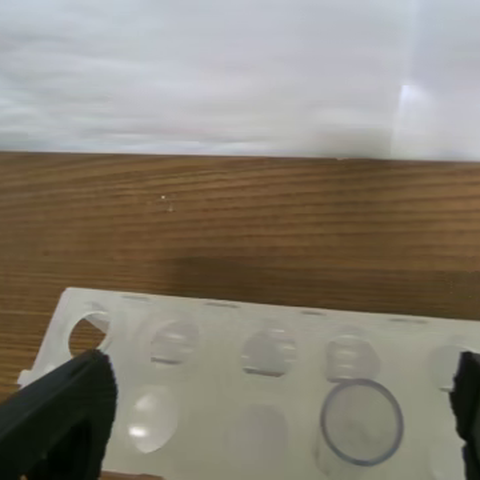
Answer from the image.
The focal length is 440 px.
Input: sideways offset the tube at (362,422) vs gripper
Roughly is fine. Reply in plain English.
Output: That's 2 cm right.
